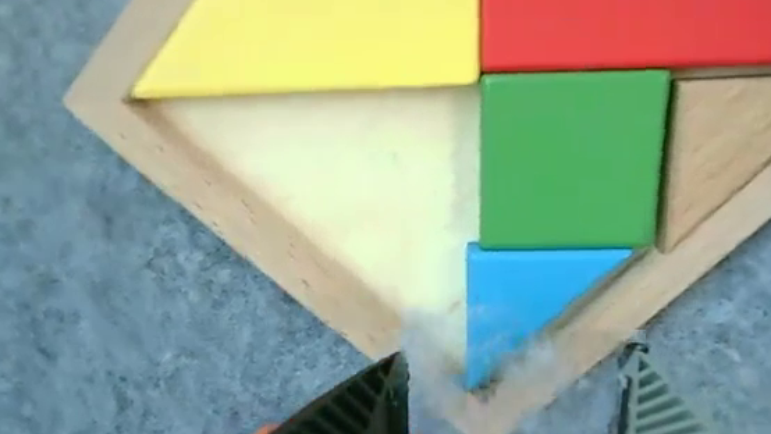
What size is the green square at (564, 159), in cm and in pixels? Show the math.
Real size ≈ 3.4 cm
Opposite edges: (482, 159), (660, 159)
Size in the image = 660 - 482 = 178 px
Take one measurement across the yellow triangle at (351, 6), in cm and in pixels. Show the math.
Real size ≈ 5.4 cm
Opposite edges: (186, 14), (478, 1)
Size in the image = √((478 - 186)² + (14 - 1)²) = 292 px
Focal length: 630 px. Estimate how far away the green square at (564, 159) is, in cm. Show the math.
Distance from the camera = focal length · real size / size in the image = 630 · 3.4 / 178 = 12.0 cm
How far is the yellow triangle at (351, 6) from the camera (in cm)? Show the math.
Distance from the camera = focal length · real size / size in the image = 630 · 5.4 / 292 = 11.7 cm
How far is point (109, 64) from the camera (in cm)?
12.4
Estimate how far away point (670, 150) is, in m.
0.123
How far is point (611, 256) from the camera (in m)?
0.129
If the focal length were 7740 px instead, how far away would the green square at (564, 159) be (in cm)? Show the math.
Distance from the camera = focal length · real size / size in the image = 7740 · 3.4 / 178 = 147.8 cm
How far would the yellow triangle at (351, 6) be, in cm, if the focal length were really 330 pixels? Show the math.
Distance from the camera = focal length · real size / size in the image = 330 · 5.4 / 292 = 6.1 cm
